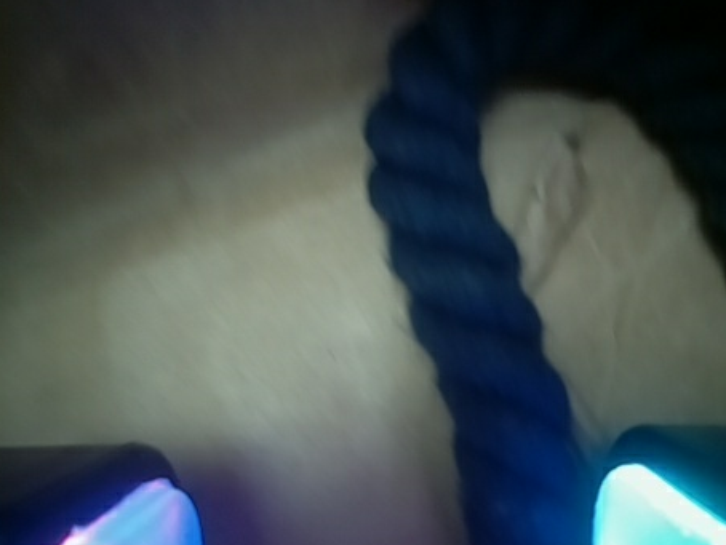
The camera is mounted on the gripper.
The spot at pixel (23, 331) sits 3 inches from the camera.
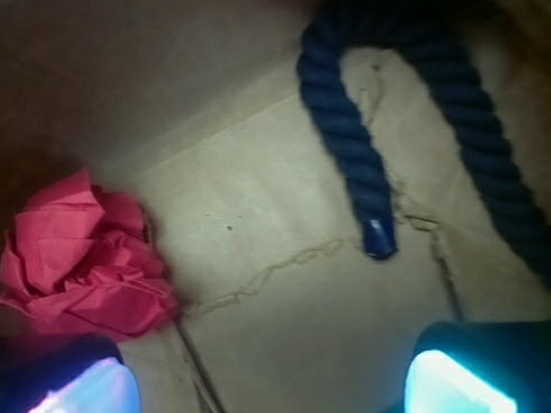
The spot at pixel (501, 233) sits 6 inches from the camera.
